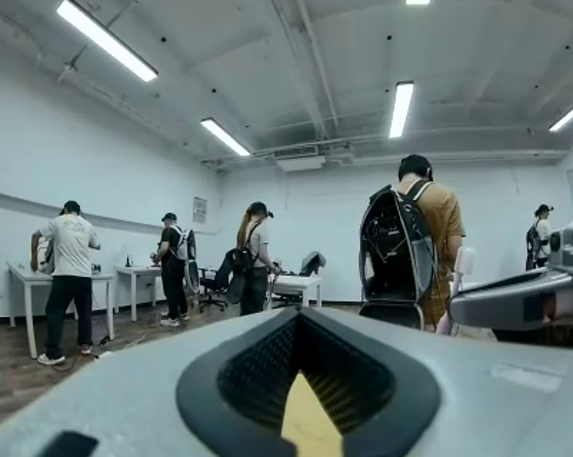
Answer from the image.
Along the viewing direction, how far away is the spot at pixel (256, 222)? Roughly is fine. ~216 cm.
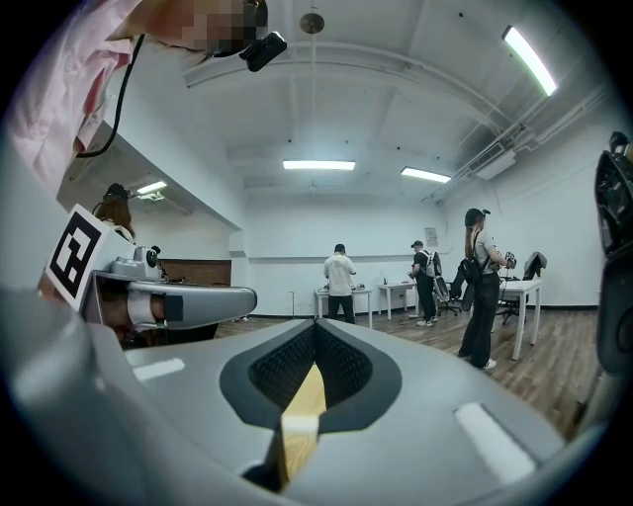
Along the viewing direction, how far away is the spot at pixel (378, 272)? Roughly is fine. ~338 cm.
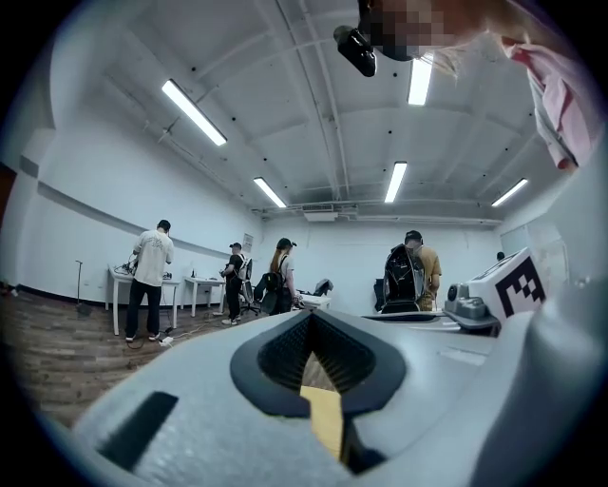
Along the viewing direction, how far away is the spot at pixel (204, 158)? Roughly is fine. ~237 cm.
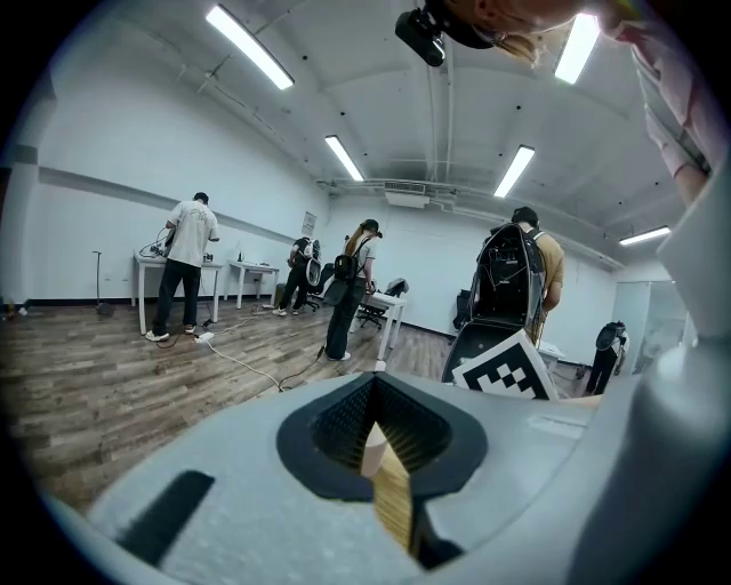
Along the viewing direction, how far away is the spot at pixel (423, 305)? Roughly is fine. ~373 cm.
